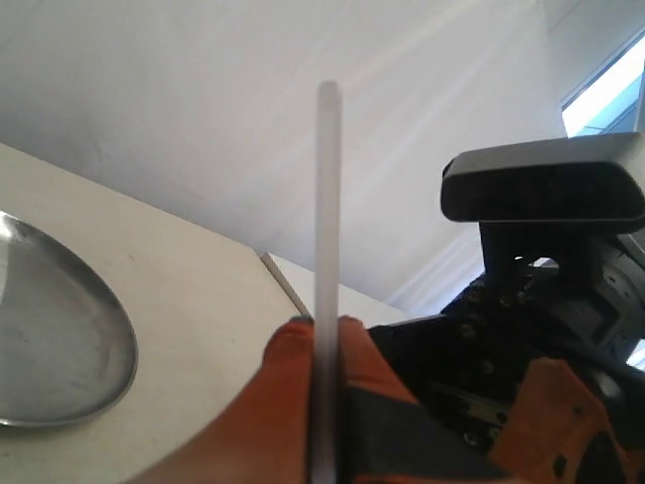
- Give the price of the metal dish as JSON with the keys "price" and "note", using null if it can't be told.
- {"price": null, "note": "The price can't be told from the photo."}
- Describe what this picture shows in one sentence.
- A tilted close-up view shows a pale translucent rod in front of orange and black gripper parts, with a shiny metal dish on a light tabletop and a plain pale wall behind.
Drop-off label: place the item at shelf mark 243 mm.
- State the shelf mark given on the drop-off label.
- 243 mm
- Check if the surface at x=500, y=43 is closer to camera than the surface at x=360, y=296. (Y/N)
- Y.
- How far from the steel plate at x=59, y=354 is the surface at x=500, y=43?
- approx 55.4 in
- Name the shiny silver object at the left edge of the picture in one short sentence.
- It is a shallow metal dish.
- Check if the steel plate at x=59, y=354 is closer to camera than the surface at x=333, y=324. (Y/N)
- N.
